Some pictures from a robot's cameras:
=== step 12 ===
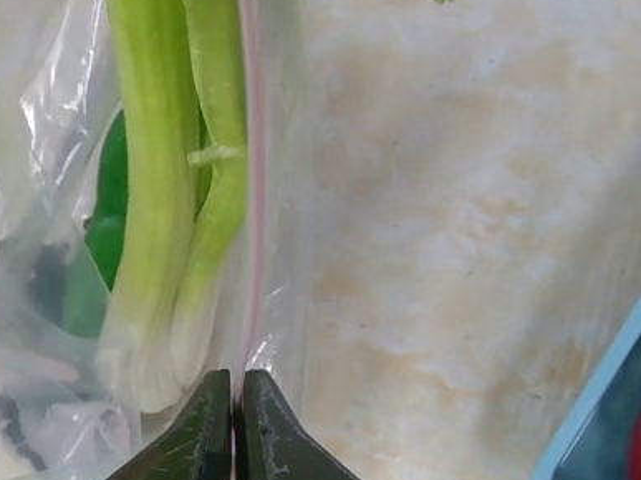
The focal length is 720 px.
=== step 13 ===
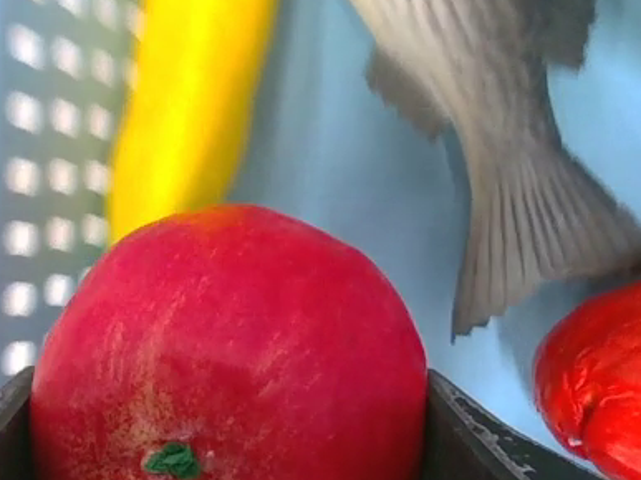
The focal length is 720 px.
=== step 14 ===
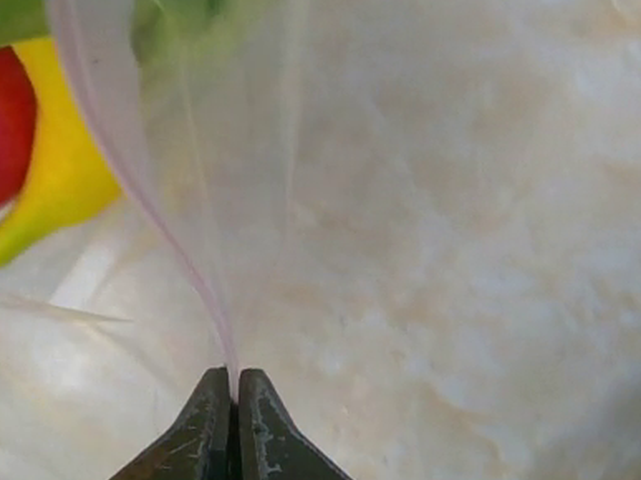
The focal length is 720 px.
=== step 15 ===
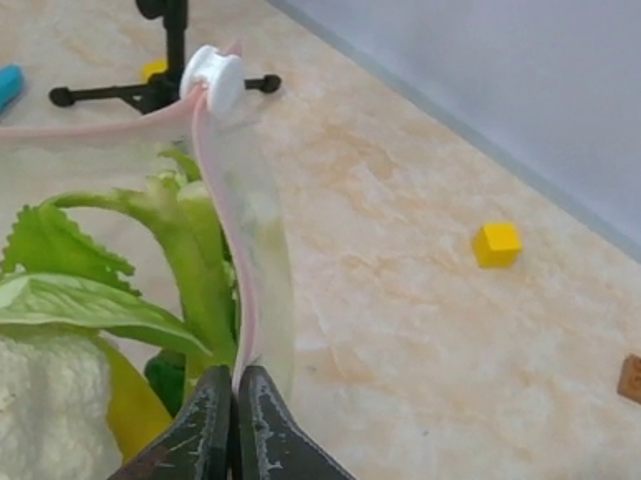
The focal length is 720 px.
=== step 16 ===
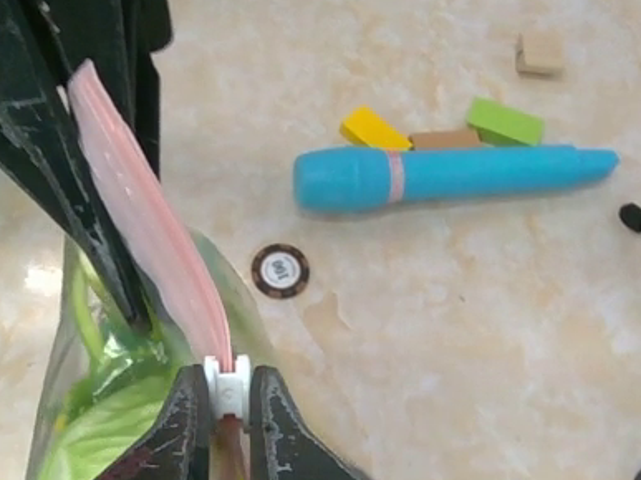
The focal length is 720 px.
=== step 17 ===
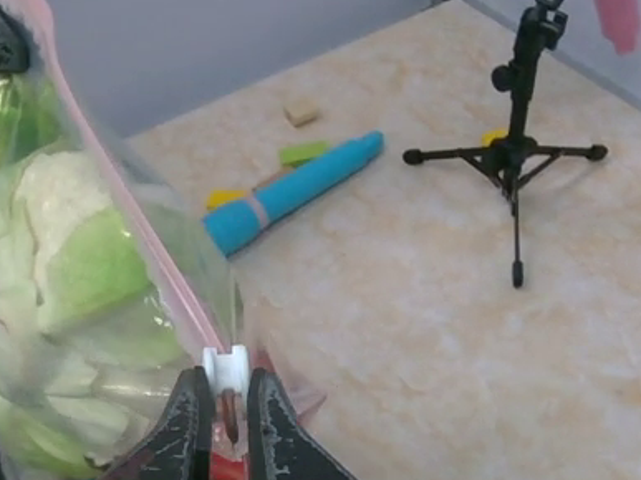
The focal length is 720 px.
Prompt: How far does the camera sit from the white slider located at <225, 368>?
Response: 5.4 in.

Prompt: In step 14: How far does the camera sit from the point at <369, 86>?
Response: 14.2 in.

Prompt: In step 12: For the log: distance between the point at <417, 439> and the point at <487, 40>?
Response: 7.7 in.

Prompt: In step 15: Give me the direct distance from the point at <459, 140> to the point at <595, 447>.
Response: 11.2 in.

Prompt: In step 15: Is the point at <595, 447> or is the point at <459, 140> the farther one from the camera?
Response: The point at <459, 140>.

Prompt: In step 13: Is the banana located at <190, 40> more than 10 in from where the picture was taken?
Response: No.

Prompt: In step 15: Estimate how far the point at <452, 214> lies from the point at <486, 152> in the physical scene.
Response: 3.9 in.

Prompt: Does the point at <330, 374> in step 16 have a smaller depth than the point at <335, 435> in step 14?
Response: No.

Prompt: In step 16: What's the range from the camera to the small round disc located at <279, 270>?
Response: 19.3 in.

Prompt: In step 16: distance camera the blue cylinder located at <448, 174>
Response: 20.0 in.

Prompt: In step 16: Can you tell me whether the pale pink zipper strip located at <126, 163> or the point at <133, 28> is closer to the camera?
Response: The pale pink zipper strip located at <126, 163>.

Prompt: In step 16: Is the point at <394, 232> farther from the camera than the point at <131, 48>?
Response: Yes.

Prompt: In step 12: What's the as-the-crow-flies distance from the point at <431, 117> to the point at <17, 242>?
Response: 9.6 in.

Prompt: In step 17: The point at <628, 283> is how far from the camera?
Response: 25.2 in.

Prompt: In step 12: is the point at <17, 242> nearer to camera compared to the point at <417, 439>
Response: No.

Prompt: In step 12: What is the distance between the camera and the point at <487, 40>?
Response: 14.3 in.

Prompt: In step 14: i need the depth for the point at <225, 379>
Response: 5.2 in.

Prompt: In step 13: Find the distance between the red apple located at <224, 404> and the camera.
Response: 4.0 in.

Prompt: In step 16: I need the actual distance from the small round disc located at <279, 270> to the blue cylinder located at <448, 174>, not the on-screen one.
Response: 5.3 in.

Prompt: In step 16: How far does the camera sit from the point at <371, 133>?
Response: 21.0 in.

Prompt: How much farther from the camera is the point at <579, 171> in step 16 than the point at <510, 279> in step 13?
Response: 13.4 in.

